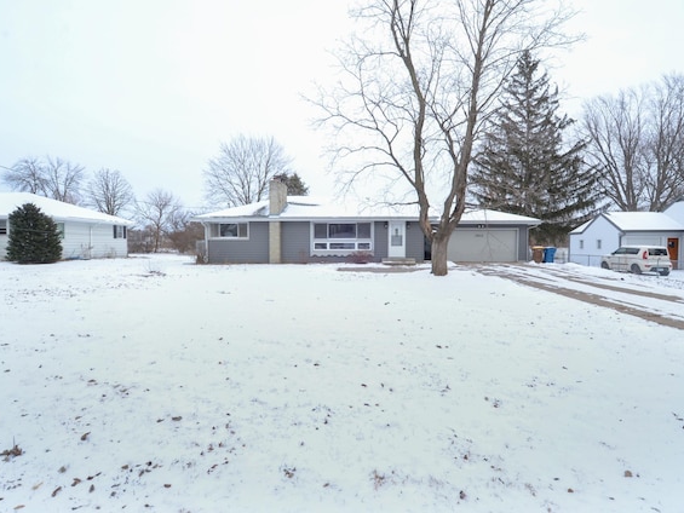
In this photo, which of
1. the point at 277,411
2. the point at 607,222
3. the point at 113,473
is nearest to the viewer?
the point at 113,473

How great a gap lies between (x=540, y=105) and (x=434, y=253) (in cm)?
2680

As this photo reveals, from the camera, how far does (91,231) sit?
82.2 ft

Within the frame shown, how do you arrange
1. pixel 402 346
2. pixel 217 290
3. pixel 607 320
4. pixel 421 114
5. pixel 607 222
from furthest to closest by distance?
pixel 607 222
pixel 421 114
pixel 217 290
pixel 607 320
pixel 402 346

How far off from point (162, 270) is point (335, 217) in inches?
341

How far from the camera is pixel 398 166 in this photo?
43.2 feet

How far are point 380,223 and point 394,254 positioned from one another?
1.87 metres

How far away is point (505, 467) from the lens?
300 cm

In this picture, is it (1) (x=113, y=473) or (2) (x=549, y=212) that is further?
(2) (x=549, y=212)

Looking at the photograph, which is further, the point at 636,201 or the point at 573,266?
the point at 636,201

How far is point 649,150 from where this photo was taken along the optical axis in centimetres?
3237

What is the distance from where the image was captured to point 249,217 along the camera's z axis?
20.4 m

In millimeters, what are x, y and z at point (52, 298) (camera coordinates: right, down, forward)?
(-6605, 954, 8785)

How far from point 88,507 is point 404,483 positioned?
2.22m

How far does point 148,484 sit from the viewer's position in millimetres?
2822

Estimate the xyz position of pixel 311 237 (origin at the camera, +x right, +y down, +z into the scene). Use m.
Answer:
(-1.65, -1.04, 20.77)

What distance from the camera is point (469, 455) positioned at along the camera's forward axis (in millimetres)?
3138

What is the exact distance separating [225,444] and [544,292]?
9.68 metres

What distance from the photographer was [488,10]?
11656mm

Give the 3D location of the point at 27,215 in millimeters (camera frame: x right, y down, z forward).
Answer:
(-15753, -2036, 19300)

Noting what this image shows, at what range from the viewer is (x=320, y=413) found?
370 centimetres

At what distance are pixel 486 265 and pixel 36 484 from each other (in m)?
18.5

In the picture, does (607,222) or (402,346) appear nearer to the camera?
(402,346)
